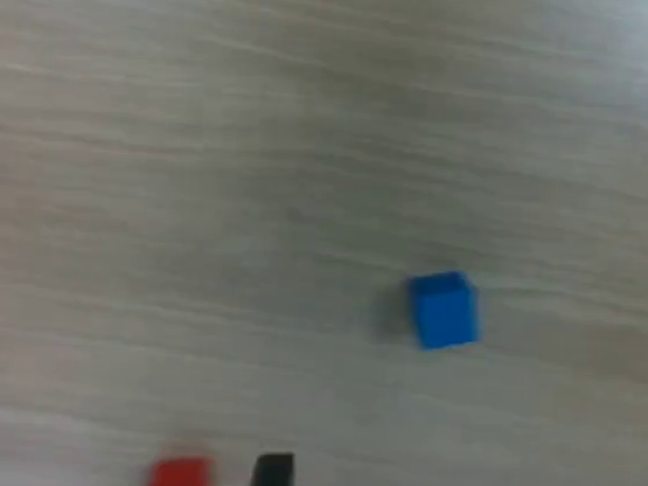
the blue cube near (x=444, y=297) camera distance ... 302 millimeters
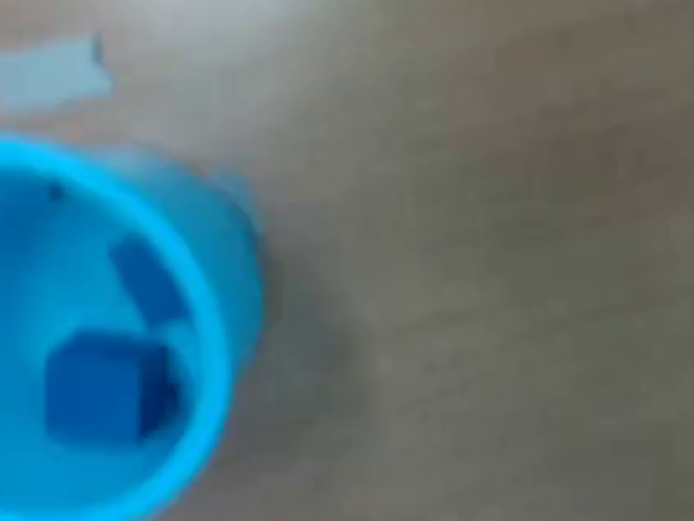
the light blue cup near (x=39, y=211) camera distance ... 283 millimeters
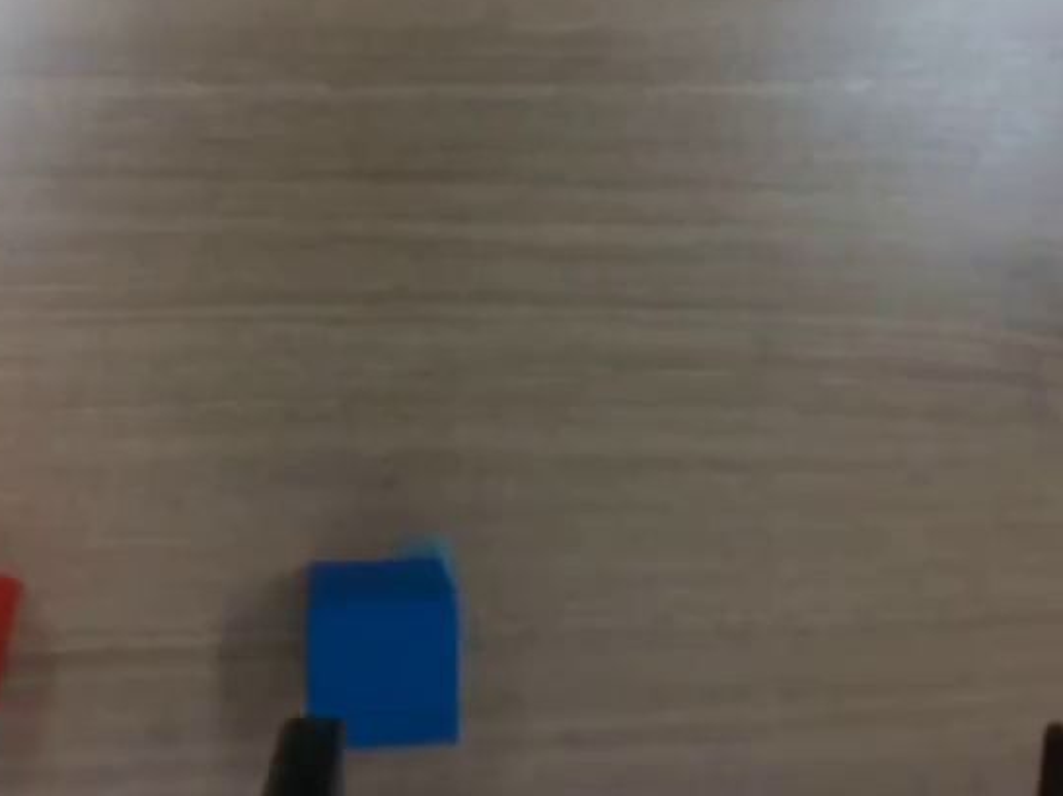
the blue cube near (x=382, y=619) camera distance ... 200 millimeters
